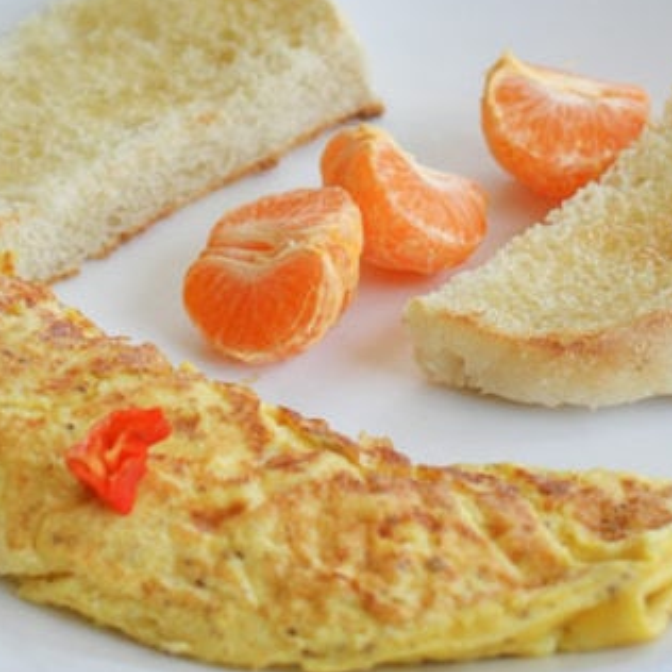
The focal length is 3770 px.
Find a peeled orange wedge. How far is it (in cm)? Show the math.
Pixel: (275, 273)
Endpoints: (205, 339), (354, 203)
Size in pixels = √((354 − 205)² + (339 − 203)²) = 202 px
Real size ≈ 3.5 cm
Distance = focal length × real size ÷ size in pixels = 3770 × 3.5 ÷ 202 = 65.3 cm
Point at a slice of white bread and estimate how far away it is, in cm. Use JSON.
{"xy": [101, 105], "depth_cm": 70.8}
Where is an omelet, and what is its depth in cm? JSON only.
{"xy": [183, 479], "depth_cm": 59.7}
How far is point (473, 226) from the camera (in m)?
0.677
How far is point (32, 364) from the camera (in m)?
0.623
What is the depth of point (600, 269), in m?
0.657
